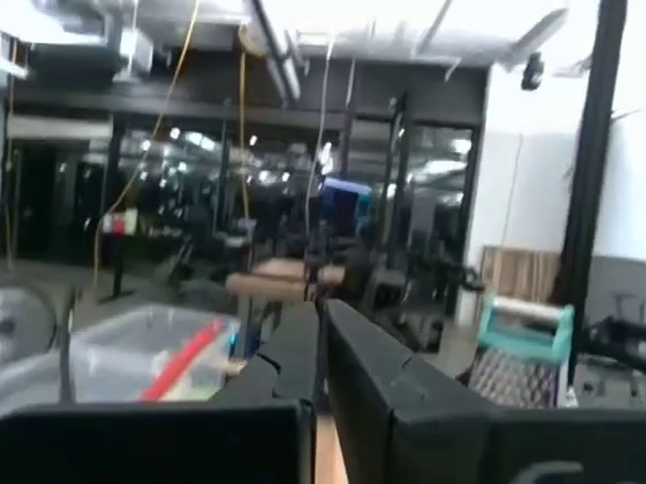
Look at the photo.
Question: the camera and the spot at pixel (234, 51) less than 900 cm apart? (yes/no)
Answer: yes

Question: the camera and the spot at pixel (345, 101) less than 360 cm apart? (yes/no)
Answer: no

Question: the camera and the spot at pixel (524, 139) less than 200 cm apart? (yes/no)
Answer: no

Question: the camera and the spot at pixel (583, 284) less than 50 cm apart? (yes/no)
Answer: no

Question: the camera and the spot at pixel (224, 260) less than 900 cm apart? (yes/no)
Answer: yes

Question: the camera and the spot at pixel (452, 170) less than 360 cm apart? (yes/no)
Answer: no

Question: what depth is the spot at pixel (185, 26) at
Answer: roughly 442 cm

